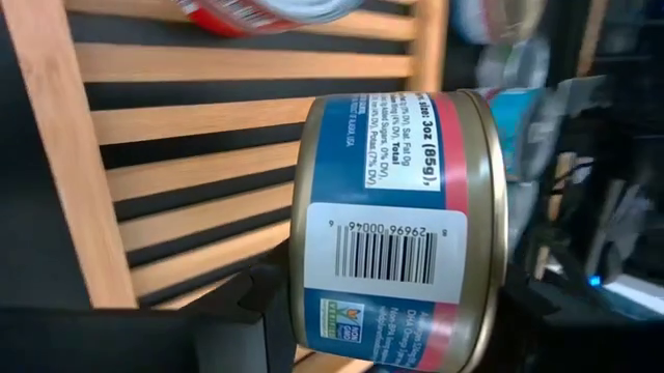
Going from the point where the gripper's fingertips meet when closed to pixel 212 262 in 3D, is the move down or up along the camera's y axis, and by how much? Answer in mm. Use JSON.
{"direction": "down", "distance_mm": 25}

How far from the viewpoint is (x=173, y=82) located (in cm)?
16.5

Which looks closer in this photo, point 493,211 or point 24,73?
point 493,211

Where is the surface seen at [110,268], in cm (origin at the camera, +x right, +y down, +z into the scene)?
(-10.3, 3.7, 15.3)

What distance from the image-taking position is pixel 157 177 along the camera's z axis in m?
0.170

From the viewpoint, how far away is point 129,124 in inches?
6.15

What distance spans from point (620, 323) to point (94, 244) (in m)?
0.176

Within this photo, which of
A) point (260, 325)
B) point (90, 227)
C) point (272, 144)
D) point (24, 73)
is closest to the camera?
point (260, 325)

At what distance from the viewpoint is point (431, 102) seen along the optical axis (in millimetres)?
85

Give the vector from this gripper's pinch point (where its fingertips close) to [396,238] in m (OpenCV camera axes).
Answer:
(0.003, -0.009, -0.039)

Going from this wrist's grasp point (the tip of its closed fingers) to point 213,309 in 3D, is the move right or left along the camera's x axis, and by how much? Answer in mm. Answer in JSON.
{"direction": "left", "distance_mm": 32}

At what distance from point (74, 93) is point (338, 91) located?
0.493ft

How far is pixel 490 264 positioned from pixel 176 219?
0.537 feet

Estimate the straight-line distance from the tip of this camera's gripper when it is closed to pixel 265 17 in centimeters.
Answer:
10.2

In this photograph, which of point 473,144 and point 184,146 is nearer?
point 473,144

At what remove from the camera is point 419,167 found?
73 millimetres

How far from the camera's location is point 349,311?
7.6 cm

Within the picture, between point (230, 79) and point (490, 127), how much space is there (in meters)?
0.146

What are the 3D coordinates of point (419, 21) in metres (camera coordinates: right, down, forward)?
(0.066, -0.132, 0.262)

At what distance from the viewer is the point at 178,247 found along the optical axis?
189 millimetres

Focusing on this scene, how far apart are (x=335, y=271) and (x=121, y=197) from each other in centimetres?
13.7

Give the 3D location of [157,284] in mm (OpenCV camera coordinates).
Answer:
(-98, 52, 184)

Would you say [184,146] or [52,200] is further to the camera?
[184,146]

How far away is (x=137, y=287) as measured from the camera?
0.177 meters

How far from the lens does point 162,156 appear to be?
17.1cm

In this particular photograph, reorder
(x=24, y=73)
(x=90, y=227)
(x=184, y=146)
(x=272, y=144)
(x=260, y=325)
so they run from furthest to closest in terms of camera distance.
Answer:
(x=272, y=144)
(x=184, y=146)
(x=90, y=227)
(x=24, y=73)
(x=260, y=325)
